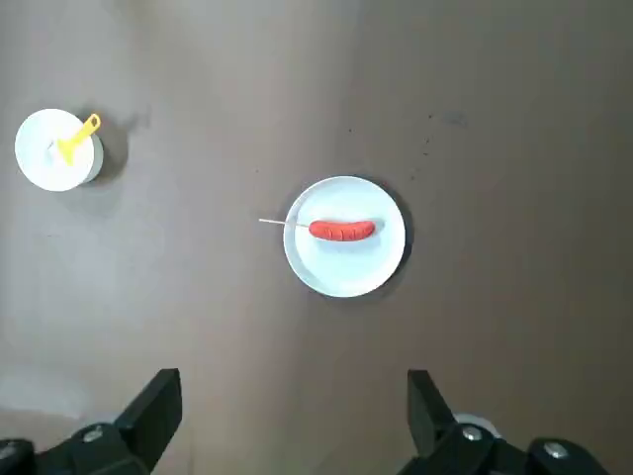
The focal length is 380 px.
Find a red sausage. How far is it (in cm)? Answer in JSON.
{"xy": [342, 231], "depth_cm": 56.9}
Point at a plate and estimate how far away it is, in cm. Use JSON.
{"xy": [344, 259], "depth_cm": 59.9}
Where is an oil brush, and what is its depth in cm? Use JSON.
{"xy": [79, 140], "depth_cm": 55.7}
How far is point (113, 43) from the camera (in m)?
0.581
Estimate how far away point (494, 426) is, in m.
0.620
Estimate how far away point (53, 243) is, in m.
0.619
